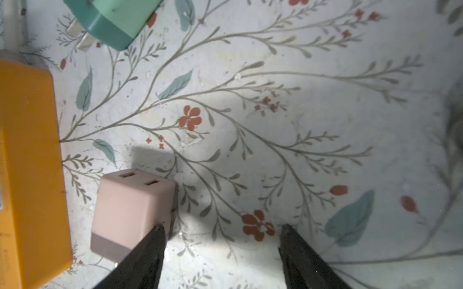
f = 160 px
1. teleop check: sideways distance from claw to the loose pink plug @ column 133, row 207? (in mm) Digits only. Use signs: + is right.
-51
